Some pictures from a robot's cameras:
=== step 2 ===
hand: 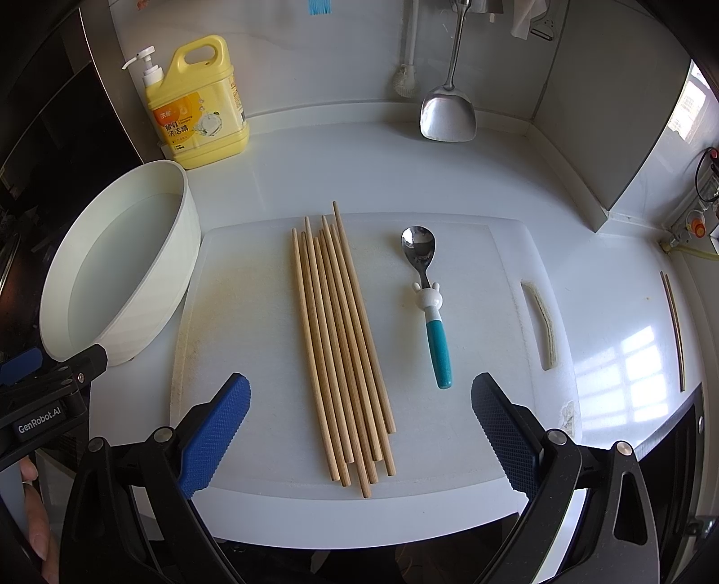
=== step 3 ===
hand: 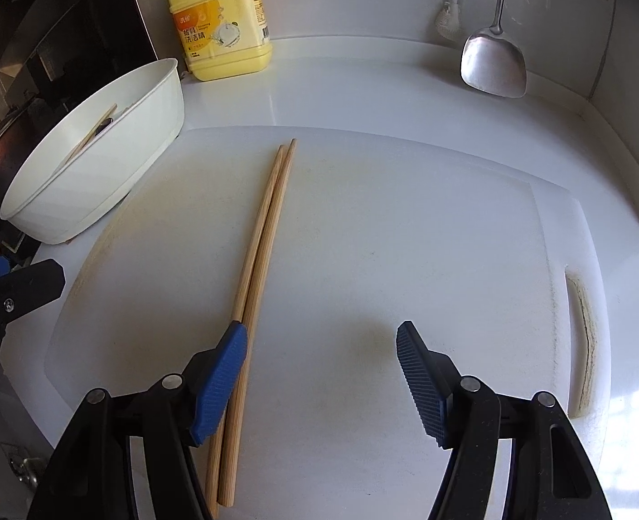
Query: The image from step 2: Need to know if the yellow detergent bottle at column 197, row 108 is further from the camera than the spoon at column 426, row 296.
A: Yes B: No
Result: A: Yes
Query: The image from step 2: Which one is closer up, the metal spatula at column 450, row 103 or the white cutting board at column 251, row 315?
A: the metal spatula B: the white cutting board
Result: B: the white cutting board
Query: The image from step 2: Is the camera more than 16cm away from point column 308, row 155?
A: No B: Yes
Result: B: Yes
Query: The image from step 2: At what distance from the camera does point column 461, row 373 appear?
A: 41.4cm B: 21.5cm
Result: B: 21.5cm
